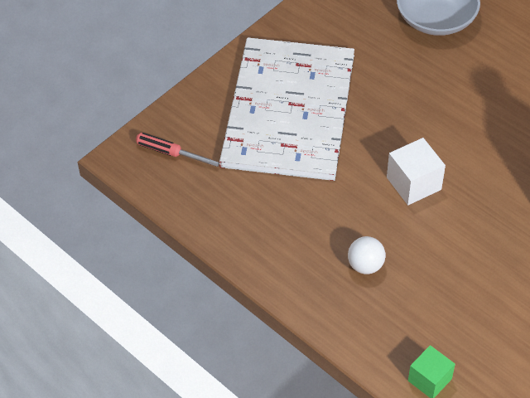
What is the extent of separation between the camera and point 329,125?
148.8 cm

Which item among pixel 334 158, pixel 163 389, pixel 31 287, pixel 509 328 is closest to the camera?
pixel 163 389

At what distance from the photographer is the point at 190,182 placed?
1457 mm

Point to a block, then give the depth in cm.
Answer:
(431,371), 127.5 cm

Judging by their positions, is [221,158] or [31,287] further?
[221,158]

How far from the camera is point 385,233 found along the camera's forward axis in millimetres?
1412

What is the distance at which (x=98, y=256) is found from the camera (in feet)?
7.853

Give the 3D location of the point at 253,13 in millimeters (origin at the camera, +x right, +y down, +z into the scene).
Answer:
(-24, -395, 2756)

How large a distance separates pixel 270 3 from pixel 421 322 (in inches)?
60.48

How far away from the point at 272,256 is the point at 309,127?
0.577 feet

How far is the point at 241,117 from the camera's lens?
4.911 ft

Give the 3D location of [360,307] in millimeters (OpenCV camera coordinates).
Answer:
(100, 113, 1357)

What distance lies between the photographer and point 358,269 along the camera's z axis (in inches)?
53.66

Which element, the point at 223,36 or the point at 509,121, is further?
the point at 223,36

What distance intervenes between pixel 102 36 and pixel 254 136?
1.315 meters

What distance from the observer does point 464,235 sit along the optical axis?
140.9 cm

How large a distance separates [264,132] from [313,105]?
0.069 metres

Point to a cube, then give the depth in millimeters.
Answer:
(415, 171), 1406 millimeters

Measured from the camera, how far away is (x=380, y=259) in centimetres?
135.8
